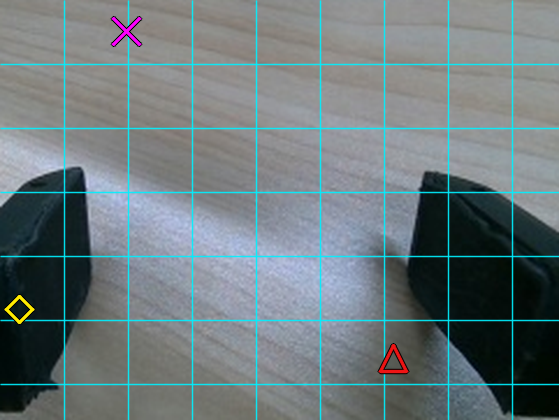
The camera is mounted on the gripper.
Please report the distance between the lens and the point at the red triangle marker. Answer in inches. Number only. 4.1
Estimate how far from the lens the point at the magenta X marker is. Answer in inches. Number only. 5.2
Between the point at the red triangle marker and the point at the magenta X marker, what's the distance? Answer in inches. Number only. 4.1
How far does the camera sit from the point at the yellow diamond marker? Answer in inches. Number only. 2.4
